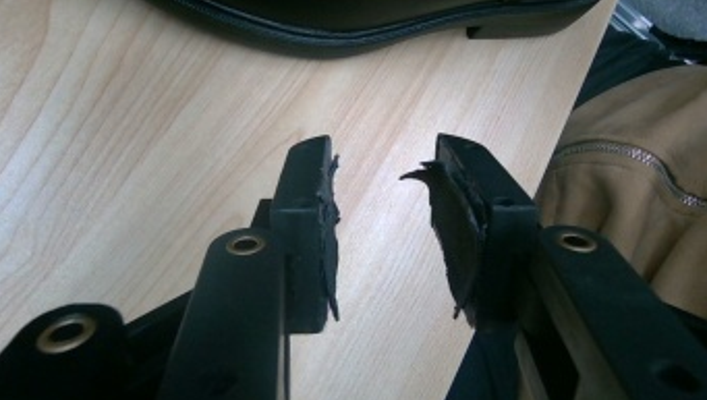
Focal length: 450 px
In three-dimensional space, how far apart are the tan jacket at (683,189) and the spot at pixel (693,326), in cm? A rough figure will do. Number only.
24
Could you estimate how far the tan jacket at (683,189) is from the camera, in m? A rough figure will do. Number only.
0.26
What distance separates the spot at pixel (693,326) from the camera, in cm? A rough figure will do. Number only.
7
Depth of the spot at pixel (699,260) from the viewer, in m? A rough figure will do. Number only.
0.24
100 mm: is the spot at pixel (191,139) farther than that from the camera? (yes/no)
Yes.
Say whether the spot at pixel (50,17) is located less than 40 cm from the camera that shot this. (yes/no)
Yes.
